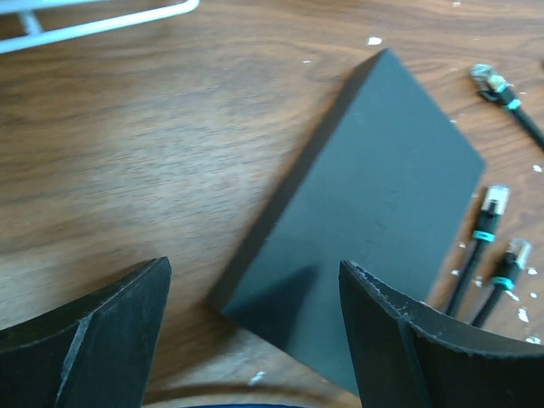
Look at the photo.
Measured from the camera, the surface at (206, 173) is 17 cm away.
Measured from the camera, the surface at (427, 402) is 7 cm away.
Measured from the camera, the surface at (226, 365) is 17 cm away.
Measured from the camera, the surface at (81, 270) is 14 cm away.
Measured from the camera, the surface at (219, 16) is 18 cm away.
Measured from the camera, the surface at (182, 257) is 16 cm away.
